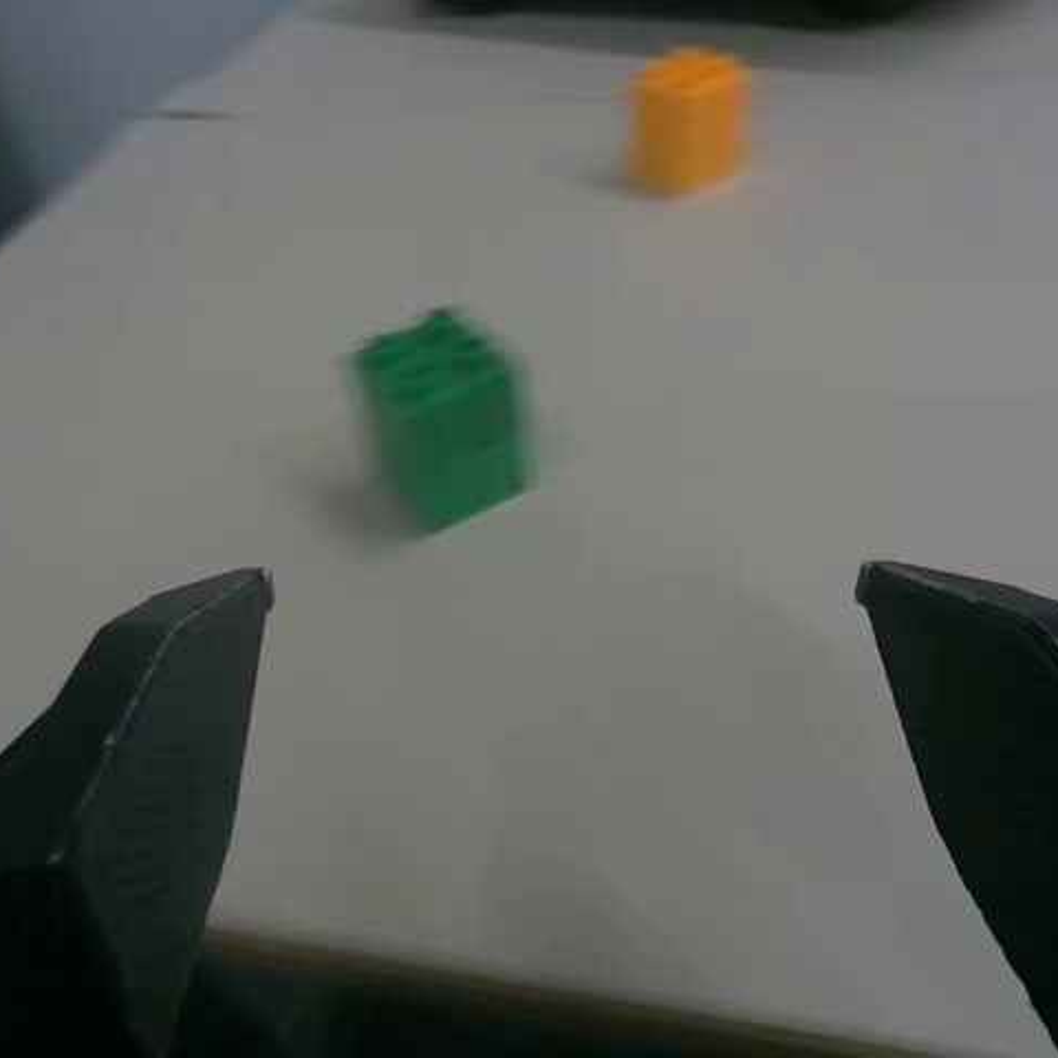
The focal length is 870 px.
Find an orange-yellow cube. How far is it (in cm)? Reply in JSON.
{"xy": [688, 122], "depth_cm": 32.1}
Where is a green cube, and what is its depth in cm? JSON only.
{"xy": [444, 417], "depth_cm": 20.0}
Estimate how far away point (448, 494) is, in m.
0.207
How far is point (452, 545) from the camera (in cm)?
20.1
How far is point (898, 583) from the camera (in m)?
0.094
